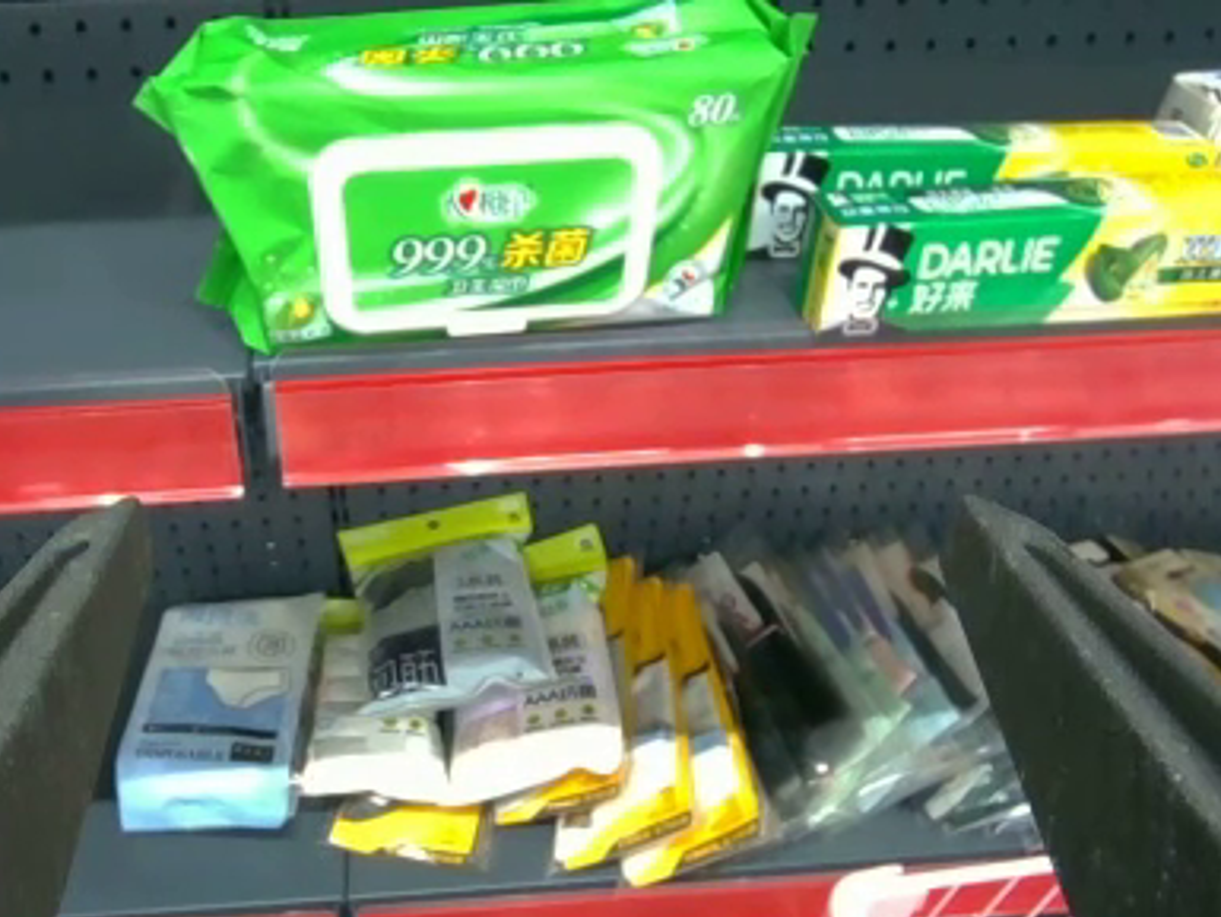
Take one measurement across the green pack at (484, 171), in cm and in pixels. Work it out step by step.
Real size: about 18.2 cm
Edges: (203, 187), (760, 156)
Size in pixels = sqrt((760 - 203)^2 + (187 - 156)^2) = 558 px
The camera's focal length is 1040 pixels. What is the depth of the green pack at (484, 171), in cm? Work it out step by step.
Distance = focal length * real size / size in pixels = 1040 * 18.2 / 558 = 33.9 cm
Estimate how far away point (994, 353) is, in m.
0.383
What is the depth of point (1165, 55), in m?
0.648
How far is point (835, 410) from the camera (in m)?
0.384
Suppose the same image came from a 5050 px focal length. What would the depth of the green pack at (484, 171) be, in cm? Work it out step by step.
Distance = focal length * real size / size in pixels = 5050 * 18.2 / 558 = 164.7 cm
